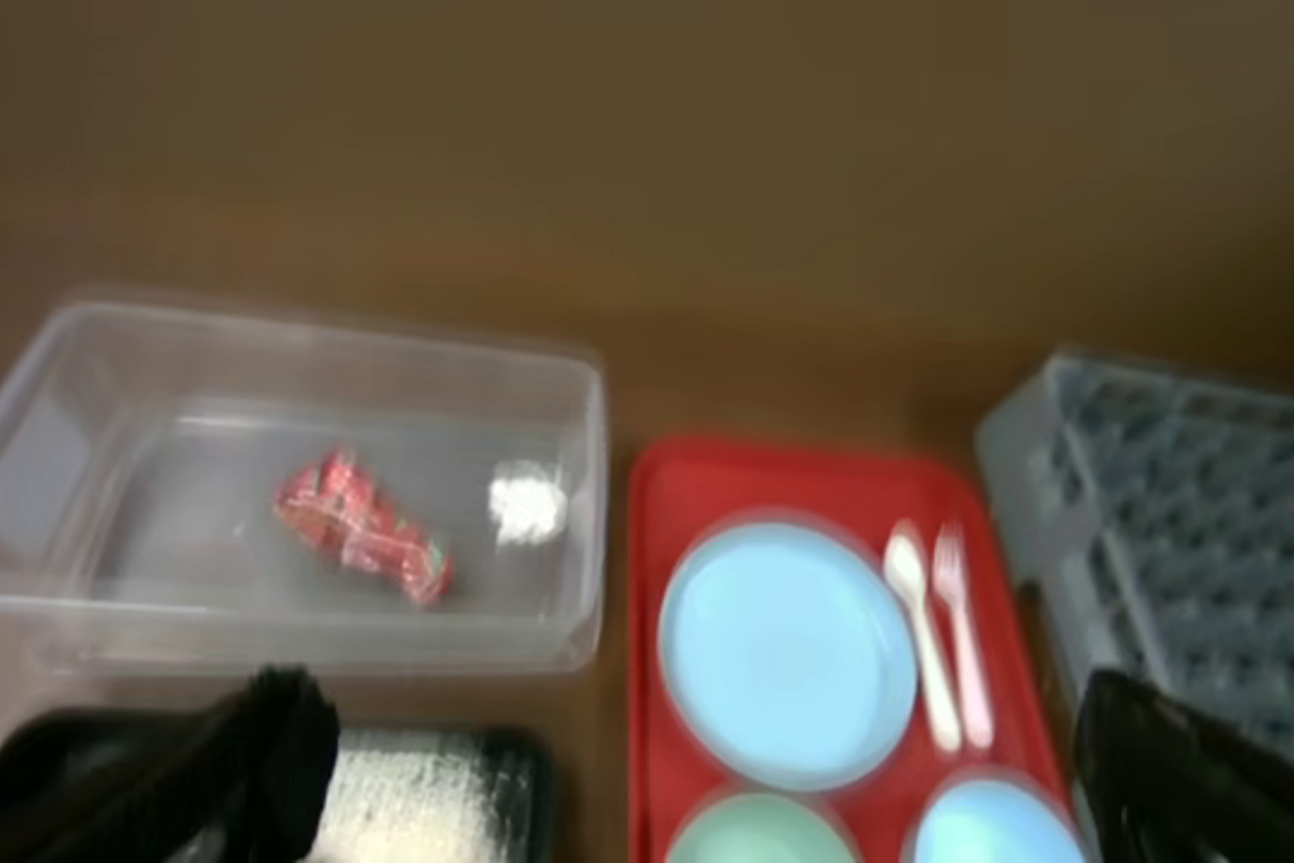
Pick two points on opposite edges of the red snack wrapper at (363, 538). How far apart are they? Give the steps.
Real span ≈ 4.9 cm
Edges: (339, 563), (395, 507)
Apparent span = √((395 − 339)² + (563 − 507)²) = 79 px
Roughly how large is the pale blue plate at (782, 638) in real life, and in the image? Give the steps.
Real span ≈ 18.4 cm
Edges: (709, 539), (865, 773)
Apparent span = √((865 − 709)² + (773 − 539)²) = 281 px
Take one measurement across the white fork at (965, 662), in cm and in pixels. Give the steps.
Real span ≈ 16.7 cm
Edges: (941, 528), (981, 747)
Apparent span = √((981 − 941)² + (747 − 528)²) = 223 px
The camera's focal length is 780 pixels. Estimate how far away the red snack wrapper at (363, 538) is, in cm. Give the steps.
Distance from the camera = focal length × real span ÷ apparent span = 780 × 4.9 ÷ 79 = 48.4 cm
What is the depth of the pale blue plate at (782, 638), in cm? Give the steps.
Distance from the camera = focal length × real span ÷ apparent span = 780 × 18.4 ÷ 281 = 51.1 cm
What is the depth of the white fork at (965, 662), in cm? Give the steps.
Distance from the camera = focal length × real span ÷ apparent span = 780 × 16.7 ÷ 223 = 58.4 cm
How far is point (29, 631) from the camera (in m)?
0.424
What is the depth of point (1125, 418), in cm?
68.6
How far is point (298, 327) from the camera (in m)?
0.471
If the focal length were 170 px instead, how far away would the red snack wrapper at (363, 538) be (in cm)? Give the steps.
Distance from the camera = focal length × real span ÷ apparent span = 170 × 4.9 ÷ 79 = 10.5 cm
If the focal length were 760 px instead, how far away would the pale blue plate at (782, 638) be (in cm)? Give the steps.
Distance from the camera = focal length × real span ÷ apparent span = 760 × 18.4 ÷ 281 = 49.8 cm
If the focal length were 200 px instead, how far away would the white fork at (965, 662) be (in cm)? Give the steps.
Distance from the camera = focal length × real span ÷ apparent span = 200 × 16.7 ÷ 223 = 15.0 cm
